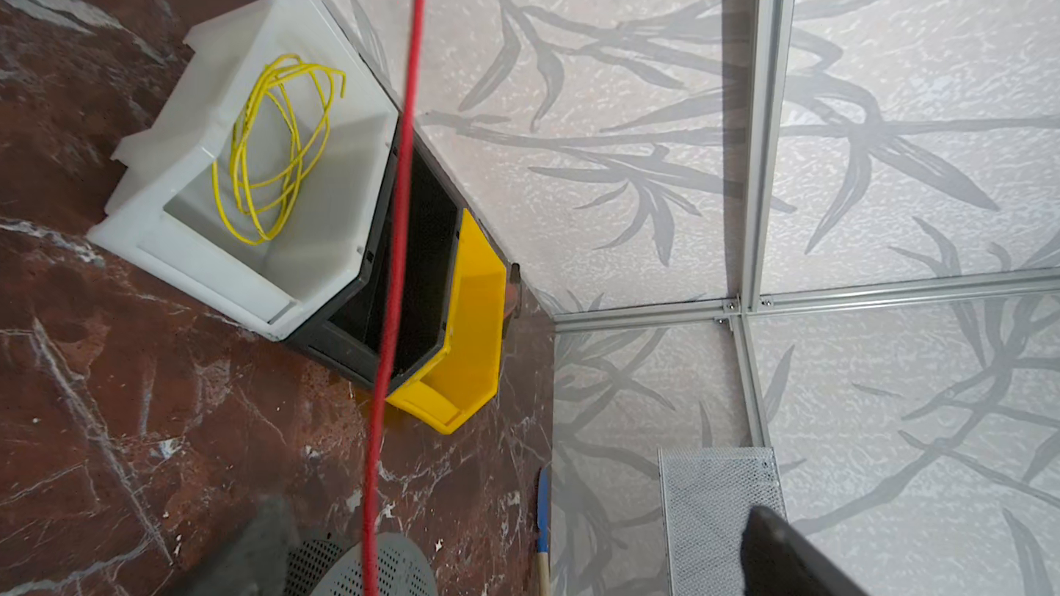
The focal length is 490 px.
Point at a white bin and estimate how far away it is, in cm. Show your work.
Pixel: (262, 285)
Endpoints: (191, 294), (339, 28)
Size in pixels = √((339 − 191)² + (294 − 28)²) = 304 px
True size ≈ 18.5 cm
Depth = focal length × true size / size in pixels = 490 × 18.5 / 304 = 29.8 cm
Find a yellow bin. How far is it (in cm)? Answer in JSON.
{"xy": [473, 315], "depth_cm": 56.5}
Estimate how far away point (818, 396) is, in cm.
88.1
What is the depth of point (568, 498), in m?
0.952
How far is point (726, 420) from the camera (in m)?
0.915
